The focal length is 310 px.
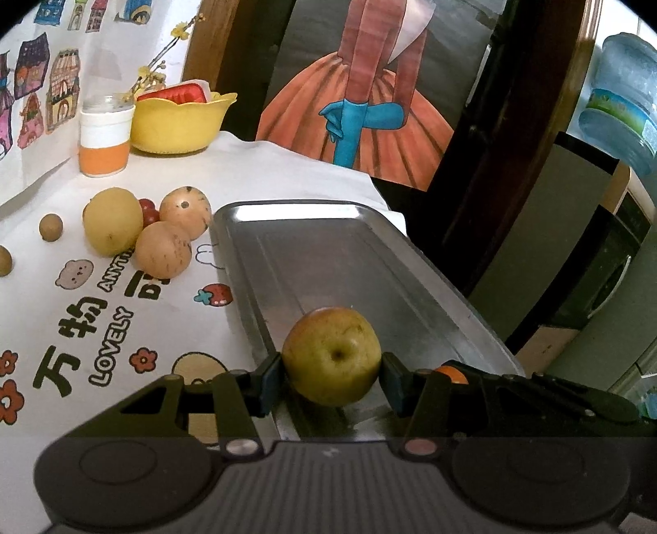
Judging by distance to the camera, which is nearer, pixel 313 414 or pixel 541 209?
pixel 313 414

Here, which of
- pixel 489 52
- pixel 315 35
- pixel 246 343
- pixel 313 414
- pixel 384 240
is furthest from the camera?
pixel 489 52

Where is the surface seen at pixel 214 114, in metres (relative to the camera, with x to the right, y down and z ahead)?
(-0.181, -0.264, 0.392)

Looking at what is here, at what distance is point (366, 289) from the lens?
0.277m

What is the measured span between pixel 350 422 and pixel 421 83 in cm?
93.0

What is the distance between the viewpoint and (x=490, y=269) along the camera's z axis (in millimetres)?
841

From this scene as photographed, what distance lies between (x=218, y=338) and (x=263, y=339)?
0.031 metres

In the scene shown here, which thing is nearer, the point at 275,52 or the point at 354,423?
the point at 354,423

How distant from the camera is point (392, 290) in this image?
28.6 cm

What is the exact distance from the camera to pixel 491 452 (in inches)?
2.08

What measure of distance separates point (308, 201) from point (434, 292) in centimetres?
18.1

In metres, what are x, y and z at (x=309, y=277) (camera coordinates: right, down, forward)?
(-0.019, -0.007, 0.271)

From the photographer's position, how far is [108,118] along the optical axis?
0.861 ft

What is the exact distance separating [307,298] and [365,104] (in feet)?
2.474

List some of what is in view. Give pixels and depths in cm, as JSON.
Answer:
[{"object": "apple", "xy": [331, 355], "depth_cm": 12.5}]

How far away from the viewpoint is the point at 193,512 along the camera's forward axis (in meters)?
0.038

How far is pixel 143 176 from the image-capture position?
0.342 metres

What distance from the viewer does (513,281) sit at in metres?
0.743
